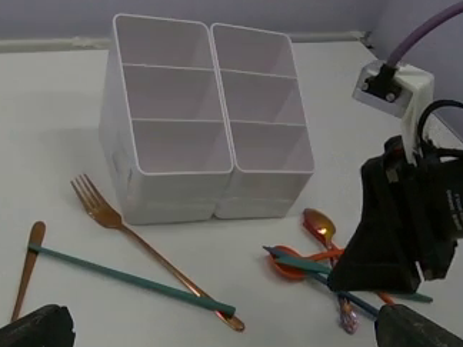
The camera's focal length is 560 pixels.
distance left right from fingers to the copper fork in inches? Tell me briefly.
The side-to-side move that centers the gripper on the copper fork is 5.4 inches left.

Let me know the depth of the copper fork. Answer in inches. Tell me briefly.
The camera sees the copper fork at a depth of 21.2 inches.

